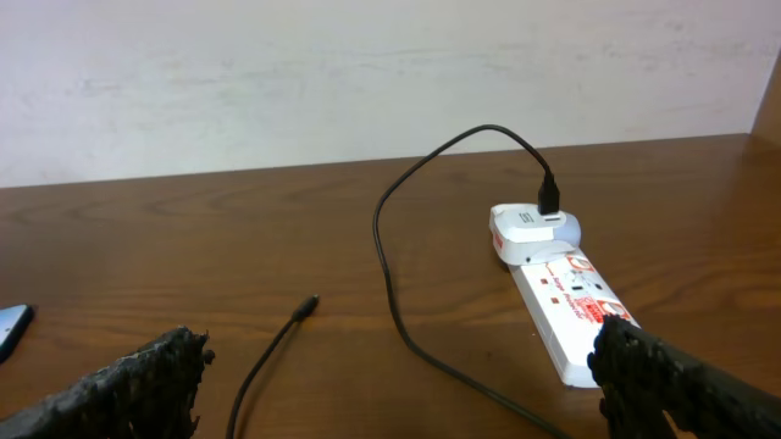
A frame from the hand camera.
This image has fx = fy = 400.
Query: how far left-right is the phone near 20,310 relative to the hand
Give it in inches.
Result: 13.2 inches left
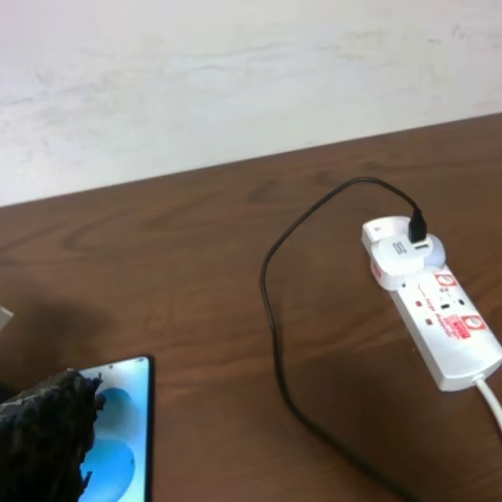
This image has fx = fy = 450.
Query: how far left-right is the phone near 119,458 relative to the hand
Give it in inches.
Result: 6.0 inches left
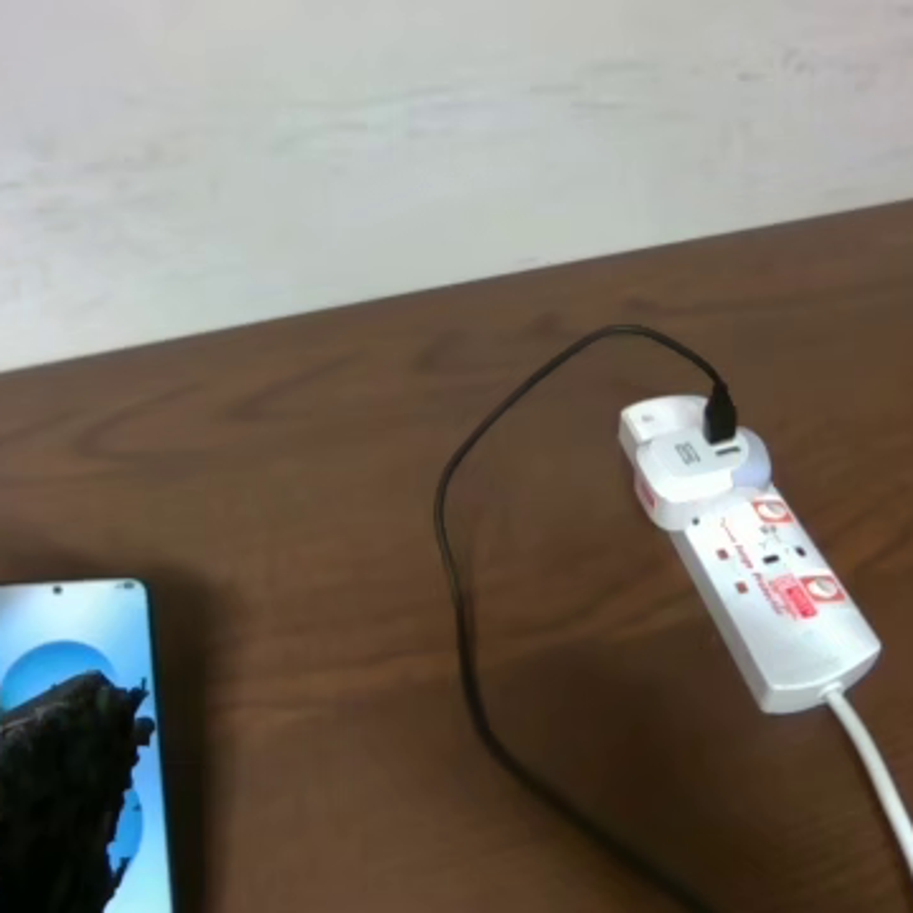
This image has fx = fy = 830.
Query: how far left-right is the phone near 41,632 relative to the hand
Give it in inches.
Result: 8.0 inches left
